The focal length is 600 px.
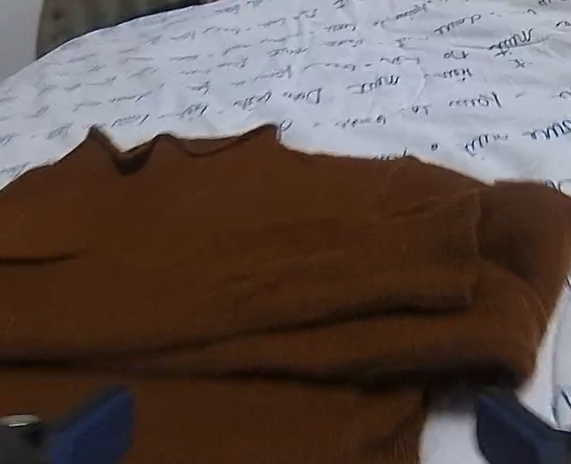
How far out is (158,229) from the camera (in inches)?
13.05

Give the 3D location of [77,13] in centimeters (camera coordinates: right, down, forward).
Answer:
(-49.0, -51.4, 127.3)

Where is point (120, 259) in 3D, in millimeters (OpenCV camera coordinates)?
(-88, 14, 310)

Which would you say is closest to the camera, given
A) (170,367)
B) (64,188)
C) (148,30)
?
(170,367)

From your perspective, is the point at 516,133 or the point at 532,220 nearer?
the point at 532,220

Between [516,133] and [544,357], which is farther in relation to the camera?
[516,133]

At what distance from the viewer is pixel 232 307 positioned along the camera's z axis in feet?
0.814

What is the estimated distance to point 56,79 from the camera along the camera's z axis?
716 millimetres

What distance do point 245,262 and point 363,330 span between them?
0.081 m

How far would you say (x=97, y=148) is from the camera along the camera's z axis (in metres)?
0.444

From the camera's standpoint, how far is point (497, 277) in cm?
21.3

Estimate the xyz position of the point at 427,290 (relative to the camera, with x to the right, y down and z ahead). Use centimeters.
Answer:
(5.2, 2.1, 21.5)

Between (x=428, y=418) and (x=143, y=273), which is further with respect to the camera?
(x=143, y=273)

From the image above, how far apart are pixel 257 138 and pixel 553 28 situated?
0.952 feet

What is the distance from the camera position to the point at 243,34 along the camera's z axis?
27.12 inches

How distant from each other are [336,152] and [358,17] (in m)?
0.335

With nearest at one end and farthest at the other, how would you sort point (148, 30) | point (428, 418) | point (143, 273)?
point (428, 418) < point (143, 273) < point (148, 30)

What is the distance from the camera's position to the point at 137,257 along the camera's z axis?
308 mm

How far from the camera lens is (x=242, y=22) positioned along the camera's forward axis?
730 mm

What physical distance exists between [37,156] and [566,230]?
1.479 feet

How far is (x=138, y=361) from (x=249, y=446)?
6.9 cm

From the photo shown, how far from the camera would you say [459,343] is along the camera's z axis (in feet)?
0.632

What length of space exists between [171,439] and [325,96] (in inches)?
13.21
